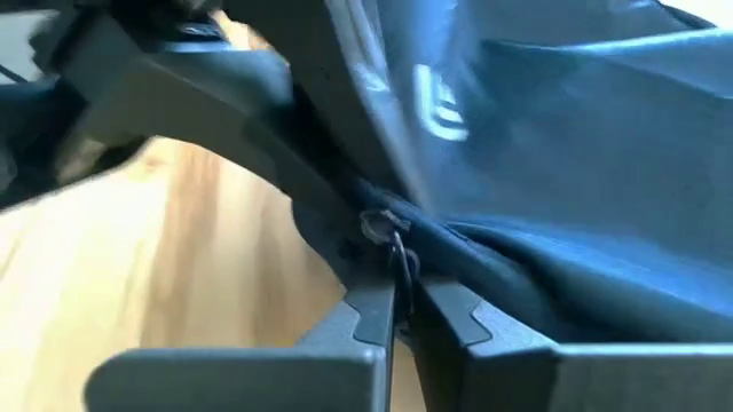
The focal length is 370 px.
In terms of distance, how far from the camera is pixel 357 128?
0.09 m

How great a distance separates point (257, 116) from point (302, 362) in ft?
0.21

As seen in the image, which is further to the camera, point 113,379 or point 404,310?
point 404,310

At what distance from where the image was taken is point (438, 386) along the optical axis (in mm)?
74

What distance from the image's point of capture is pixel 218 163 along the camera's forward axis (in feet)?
0.75

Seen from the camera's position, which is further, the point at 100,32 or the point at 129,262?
the point at 129,262

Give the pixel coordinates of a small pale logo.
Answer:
(441, 104)

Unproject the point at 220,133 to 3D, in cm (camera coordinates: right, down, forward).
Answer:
(-3.4, -1.7, 8.7)

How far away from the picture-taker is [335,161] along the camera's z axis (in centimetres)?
9.3

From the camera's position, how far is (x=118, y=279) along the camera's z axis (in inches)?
7.19

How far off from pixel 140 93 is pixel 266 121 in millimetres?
28

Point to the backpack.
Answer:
[550, 172]

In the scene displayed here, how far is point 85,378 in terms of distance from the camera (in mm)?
156

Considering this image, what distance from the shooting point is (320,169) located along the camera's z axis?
0.295 ft

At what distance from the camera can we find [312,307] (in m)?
0.17

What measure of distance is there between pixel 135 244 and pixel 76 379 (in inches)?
2.59

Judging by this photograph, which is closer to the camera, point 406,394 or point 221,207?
point 406,394

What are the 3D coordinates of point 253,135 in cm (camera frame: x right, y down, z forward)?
(-2.6, -1.7, 8.6)
